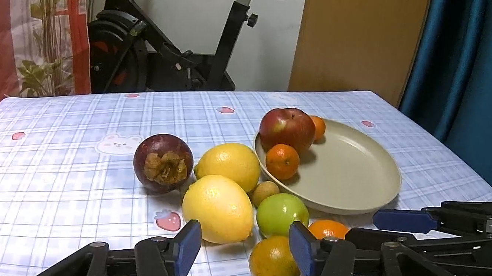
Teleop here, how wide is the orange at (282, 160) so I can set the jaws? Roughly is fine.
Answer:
Best guess: 4 cm.
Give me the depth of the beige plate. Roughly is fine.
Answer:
34 cm.
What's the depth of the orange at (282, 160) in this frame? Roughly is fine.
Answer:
The orange at (282, 160) sits about 30 cm away.
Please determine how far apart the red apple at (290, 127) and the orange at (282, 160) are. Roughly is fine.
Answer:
Estimated: 4 cm.
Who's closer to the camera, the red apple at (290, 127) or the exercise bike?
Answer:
The closer one is the red apple.
